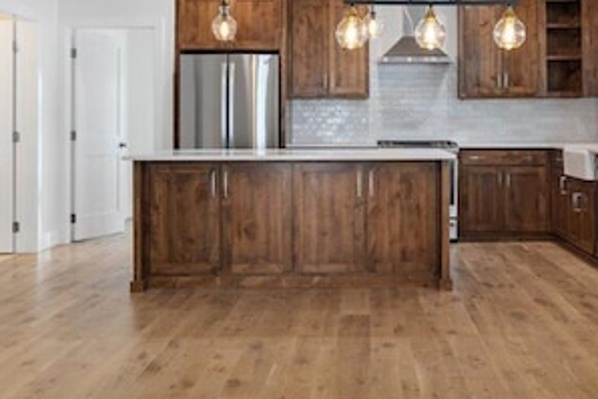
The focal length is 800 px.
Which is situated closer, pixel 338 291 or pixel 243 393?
pixel 243 393

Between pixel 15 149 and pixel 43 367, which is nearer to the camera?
pixel 43 367

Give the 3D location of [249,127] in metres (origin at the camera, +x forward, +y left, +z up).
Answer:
(7.36, 0.44, 0.67)

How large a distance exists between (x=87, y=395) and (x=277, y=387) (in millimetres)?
759

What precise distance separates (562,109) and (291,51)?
2.83 meters

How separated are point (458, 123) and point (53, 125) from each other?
12.8 feet

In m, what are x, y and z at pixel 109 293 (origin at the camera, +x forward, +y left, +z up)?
(5.41, 1.23, -0.61)

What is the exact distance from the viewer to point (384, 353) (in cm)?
383

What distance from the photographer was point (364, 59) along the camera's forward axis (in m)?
7.71

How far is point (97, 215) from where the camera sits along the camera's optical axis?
8142 millimetres

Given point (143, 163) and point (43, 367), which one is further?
point (143, 163)

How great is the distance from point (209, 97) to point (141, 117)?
2466mm

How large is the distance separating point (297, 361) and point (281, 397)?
506 millimetres

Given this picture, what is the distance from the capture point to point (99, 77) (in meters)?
7.97

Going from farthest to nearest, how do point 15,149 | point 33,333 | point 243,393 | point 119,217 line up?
point 119,217 → point 15,149 → point 33,333 → point 243,393

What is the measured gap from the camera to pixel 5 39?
7000 mm

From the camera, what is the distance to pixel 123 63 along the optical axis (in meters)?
9.28

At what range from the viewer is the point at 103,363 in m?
3.79

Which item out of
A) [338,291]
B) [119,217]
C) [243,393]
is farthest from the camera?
[119,217]

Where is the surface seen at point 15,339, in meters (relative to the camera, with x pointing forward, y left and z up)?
(4.27, 1.44, -0.71)

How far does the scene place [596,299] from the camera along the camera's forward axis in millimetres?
4896

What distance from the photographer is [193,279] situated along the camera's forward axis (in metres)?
5.46

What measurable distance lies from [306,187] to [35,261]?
2.67 meters
